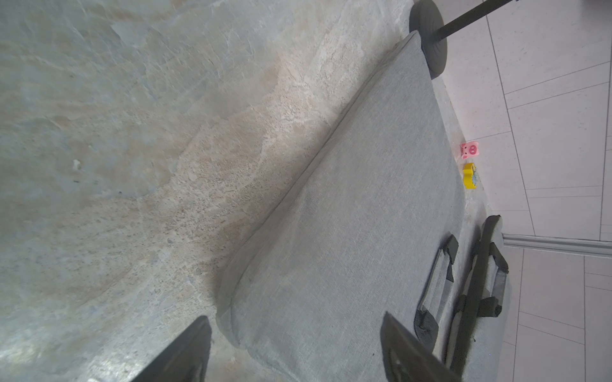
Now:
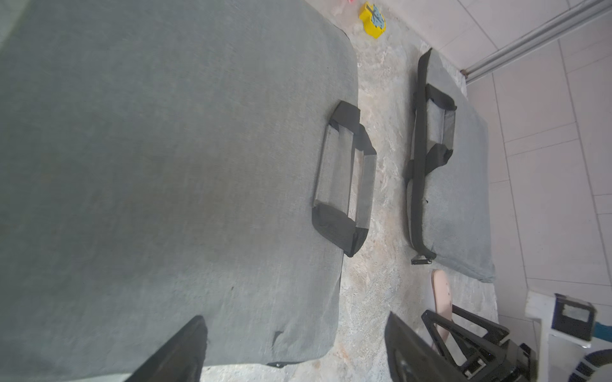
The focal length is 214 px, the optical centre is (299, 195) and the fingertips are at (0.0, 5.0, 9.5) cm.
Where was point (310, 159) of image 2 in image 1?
[428, 271]
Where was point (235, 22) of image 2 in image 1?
[426, 160]
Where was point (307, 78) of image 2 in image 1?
[442, 210]
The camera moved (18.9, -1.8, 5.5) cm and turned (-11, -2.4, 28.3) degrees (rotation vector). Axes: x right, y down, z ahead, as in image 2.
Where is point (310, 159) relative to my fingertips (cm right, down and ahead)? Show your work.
Match in image 1: (428, 271)
Lens distortion: small
With the camera's turn undone = (428, 271) rotated by (11, 2.4, -28.3) degrees = (449, 159)
Disparity in x = 449 - 310 = 139 px
Pixels from centre = 449 - 299 = 150 px
Depth = (focal length · move right - pixels from centre · move ahead) / disparity = (214 · 18.9 - 150 · 5.5) / 139 = (4044.6 - 825) / 139 = 3219.6 / 139 = 23.2 cm
Right of the camera ≈ 1.2 cm
Down from the camera ≈ -3.7 cm
From the fingertips = (right, down, depth) - fingertips = (1.2, -3.7, 23.2) - (0.0, 5.0, 9.5) = (1.2, -8.7, 13.7) cm
Between the fingers? no
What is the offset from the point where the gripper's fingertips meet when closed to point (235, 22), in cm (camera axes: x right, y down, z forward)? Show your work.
Match in image 1: (426, 160)
Lens distortion: small
With the camera's turn undone = (426, 160) rotated by (11, 2.4, -28.3) degrees = (403, 50)
Disparity in x = 403 - 235 = 168 px
Pixels from centre = 403 - 299 = 104 px
Depth = (focal length · move right - pixels from centre · move ahead) / disparity = (214 · 18.9 - 104 · 5.5) / 168 = (4044.6 - 572) / 168 = 3472.6 / 168 = 20.7 cm
Right of the camera ≈ -6.2 cm
Down from the camera ≈ -15.8 cm
From the fingertips = (right, down, depth) - fingertips = (-6.2, -15.8, 20.7) - (0.0, 5.0, 9.5) = (-6.2, -20.8, 11.2) cm
Between the fingers? no
